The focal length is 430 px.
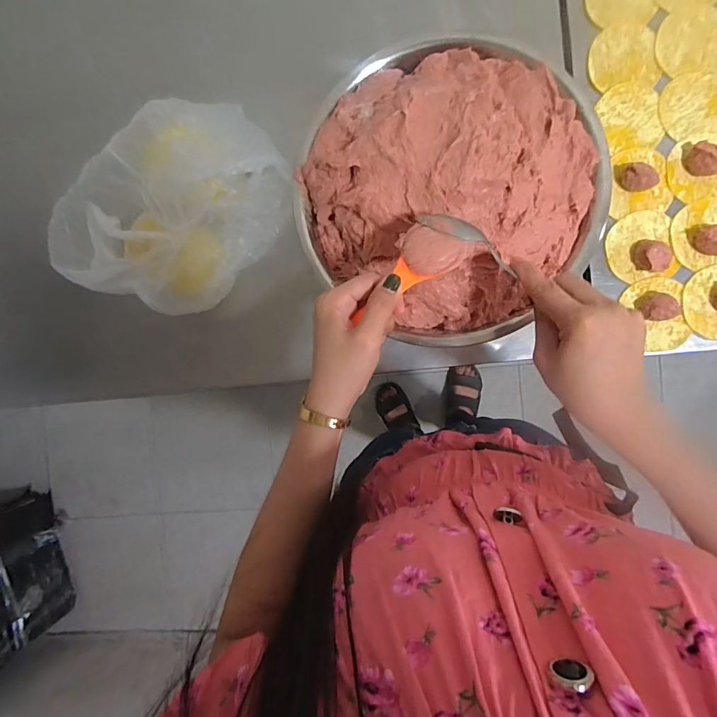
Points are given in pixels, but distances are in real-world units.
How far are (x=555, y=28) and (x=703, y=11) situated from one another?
6.15 inches

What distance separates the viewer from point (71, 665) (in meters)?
1.259

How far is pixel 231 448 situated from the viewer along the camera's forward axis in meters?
1.417

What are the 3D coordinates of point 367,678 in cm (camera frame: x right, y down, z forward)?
(0.4, 13.4, 17.9)

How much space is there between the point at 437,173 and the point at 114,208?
331 mm

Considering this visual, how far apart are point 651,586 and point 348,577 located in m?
0.141

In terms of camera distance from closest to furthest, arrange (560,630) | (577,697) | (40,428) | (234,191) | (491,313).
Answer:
1. (577,697)
2. (560,630)
3. (491,313)
4. (234,191)
5. (40,428)

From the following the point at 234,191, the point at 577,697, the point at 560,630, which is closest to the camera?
the point at 577,697

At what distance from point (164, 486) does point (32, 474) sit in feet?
1.298

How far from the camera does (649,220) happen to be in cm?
48.7

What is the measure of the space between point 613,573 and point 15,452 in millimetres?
1682

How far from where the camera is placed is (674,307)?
1.524 ft

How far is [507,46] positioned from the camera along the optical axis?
15.69 inches

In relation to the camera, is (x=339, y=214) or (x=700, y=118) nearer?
(x=339, y=214)

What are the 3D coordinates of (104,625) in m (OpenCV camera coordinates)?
(-0.824, 0.866, 1.385)

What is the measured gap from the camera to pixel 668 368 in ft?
3.996

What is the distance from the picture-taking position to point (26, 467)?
1.351 metres

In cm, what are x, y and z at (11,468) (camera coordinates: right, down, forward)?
(-107.7, 34.2, 132.6)

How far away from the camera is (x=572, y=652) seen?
0.588ft

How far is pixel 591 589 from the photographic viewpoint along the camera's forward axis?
20.0 cm

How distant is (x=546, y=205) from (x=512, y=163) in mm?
49

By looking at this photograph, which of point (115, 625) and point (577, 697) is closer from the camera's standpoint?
point (577, 697)

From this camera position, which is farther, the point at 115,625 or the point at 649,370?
the point at 115,625
